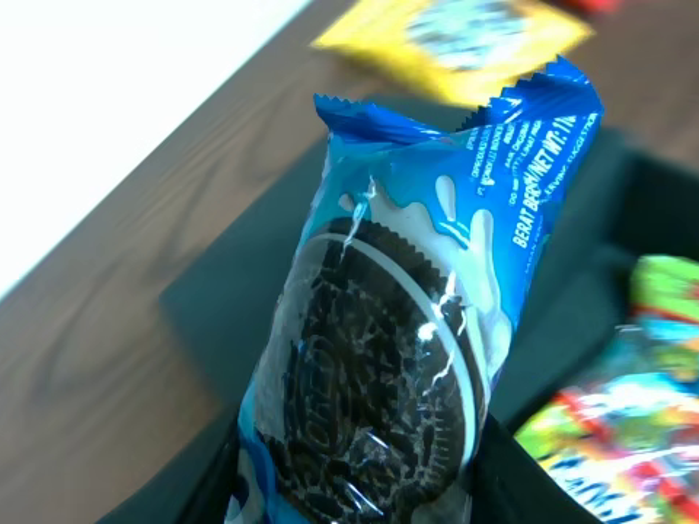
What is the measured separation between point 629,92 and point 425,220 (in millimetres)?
308

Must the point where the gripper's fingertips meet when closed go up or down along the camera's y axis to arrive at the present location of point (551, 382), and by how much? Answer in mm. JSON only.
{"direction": "down", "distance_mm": 26}

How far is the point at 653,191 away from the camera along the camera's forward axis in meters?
0.205

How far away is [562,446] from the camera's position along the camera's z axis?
0.203 meters

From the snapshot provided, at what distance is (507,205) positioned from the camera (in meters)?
0.075

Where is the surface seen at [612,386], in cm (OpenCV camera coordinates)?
(11.9, 5.7, 21.3)

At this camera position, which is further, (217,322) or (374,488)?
(217,322)

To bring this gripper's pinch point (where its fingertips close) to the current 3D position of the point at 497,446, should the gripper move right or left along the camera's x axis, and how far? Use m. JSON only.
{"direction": "right", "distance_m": 0.023}

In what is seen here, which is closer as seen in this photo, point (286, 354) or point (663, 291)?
point (286, 354)

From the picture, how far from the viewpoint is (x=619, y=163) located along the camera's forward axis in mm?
195

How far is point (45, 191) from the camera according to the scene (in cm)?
36.5

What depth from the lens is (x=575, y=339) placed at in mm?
240

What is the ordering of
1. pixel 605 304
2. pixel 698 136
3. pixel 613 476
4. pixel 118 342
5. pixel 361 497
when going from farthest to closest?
pixel 118 342
pixel 698 136
pixel 605 304
pixel 613 476
pixel 361 497

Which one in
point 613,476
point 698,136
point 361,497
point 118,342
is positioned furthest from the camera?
point 118,342

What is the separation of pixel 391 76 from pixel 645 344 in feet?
0.857

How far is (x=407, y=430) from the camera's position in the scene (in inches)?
2.61

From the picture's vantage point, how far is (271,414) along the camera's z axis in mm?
74

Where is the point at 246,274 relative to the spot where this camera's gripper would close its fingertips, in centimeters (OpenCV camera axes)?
(-5.6, -2.7, 16.7)

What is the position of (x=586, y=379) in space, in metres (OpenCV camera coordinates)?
(0.110, 0.055, 0.219)

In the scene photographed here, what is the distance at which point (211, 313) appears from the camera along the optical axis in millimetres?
255

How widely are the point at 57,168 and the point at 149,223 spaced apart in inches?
3.34

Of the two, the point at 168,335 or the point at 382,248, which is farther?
the point at 168,335

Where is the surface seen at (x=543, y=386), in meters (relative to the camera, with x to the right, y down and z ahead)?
(0.096, 0.062, 0.233)

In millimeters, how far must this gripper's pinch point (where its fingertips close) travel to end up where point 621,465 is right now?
161

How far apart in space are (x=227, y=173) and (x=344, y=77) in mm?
122

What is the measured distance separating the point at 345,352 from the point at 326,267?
0.046 ft

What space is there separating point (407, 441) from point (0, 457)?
1.123 feet
